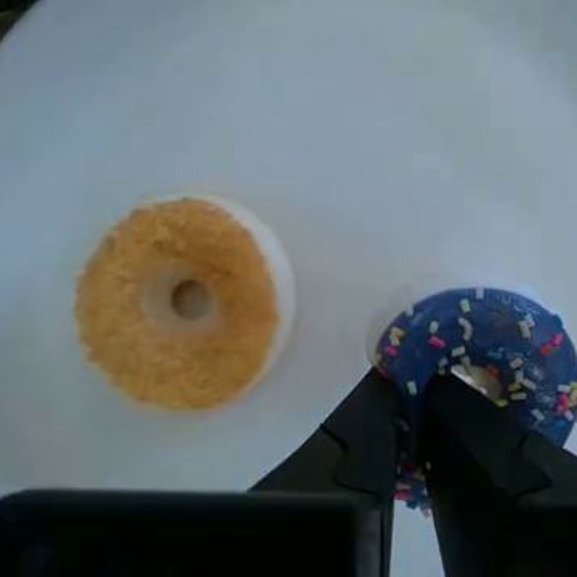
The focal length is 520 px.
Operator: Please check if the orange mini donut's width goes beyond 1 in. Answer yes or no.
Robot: yes
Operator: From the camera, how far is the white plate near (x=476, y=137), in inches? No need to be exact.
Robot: around 6 in
